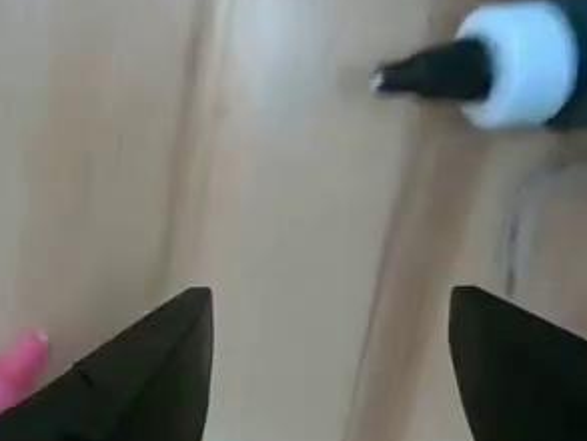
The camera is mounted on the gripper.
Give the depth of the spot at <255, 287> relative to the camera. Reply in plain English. 15.7 cm or so.
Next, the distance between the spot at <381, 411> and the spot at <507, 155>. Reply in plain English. Just about 7.5 cm.
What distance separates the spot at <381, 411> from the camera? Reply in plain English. About 17.4 cm from the camera.
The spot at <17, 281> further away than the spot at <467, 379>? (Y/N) Y
